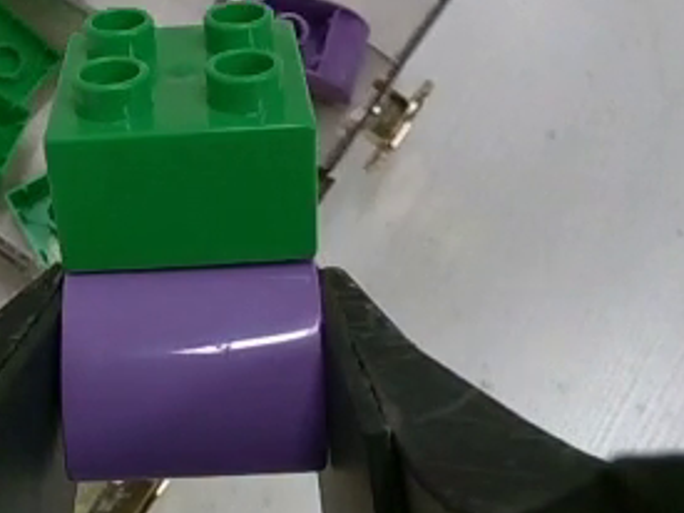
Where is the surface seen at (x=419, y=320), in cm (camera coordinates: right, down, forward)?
(2.8, 2.4, 38.0)

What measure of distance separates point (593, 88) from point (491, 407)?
34.0cm

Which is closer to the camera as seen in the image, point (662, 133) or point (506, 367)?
point (506, 367)

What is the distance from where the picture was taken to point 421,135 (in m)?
0.39

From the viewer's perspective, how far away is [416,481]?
2.82 inches

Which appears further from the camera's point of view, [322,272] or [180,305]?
[322,272]

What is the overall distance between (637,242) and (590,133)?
4.8cm

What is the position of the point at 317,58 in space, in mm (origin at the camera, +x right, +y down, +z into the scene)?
(-10, -75, 368)

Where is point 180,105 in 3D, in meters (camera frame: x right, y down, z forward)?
(-0.020, -0.019, 0.118)

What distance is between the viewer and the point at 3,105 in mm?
339

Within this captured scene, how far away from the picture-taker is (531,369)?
38.5 cm

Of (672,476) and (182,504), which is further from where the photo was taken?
(182,504)

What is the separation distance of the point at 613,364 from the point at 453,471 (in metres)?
0.33

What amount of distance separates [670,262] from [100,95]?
1.092ft

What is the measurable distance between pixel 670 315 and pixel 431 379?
0.32m

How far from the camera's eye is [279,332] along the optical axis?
11.7 centimetres

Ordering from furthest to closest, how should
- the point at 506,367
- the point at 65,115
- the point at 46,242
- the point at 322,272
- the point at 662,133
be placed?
1. the point at 662,133
2. the point at 506,367
3. the point at 46,242
4. the point at 322,272
5. the point at 65,115

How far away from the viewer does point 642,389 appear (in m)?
0.39

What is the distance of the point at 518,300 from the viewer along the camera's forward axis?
38.9 centimetres

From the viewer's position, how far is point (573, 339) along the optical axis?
391mm

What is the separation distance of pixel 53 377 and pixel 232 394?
0.02 m

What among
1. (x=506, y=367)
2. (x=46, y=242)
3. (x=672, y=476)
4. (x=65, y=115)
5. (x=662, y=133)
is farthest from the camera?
(x=662, y=133)

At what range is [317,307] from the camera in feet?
0.40
